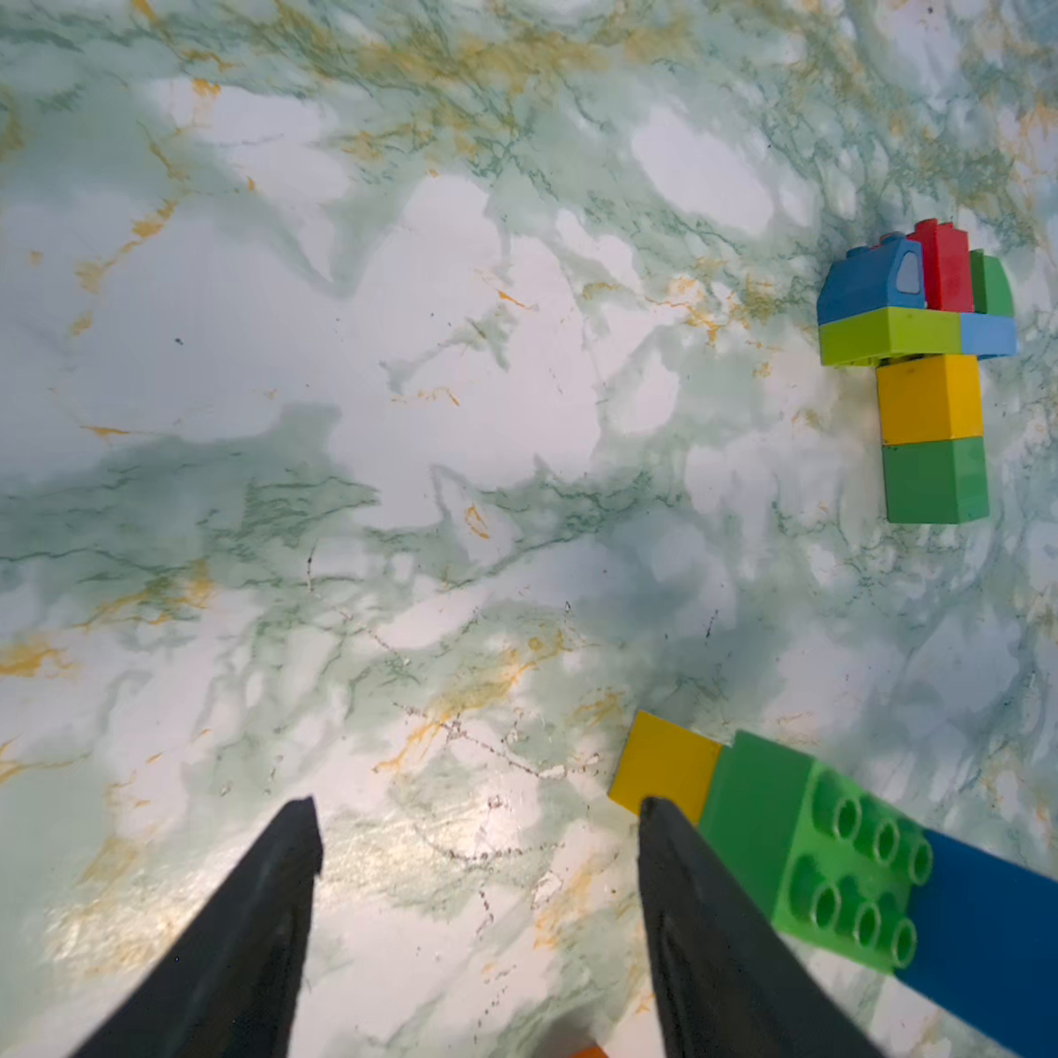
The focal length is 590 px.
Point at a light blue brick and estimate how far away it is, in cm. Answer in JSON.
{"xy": [986, 335], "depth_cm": 30.4}
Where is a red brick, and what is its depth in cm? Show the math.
Location: (944, 264)
Edges: (937, 221), (944, 310)
Span in pixels = √((944 - 937)² + (310 - 221)²) = 89 px
Real span ≈ 4.1 cm
Depth = focal length × real span / span in pixels = 590 × 4.1 / 89 = 27.2 cm
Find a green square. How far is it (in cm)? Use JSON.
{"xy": [936, 481], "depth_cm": 29.1}
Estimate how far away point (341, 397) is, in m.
0.175
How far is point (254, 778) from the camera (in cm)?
16.1
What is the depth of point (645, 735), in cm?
21.5
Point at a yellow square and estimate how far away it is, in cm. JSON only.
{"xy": [931, 398], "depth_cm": 29.0}
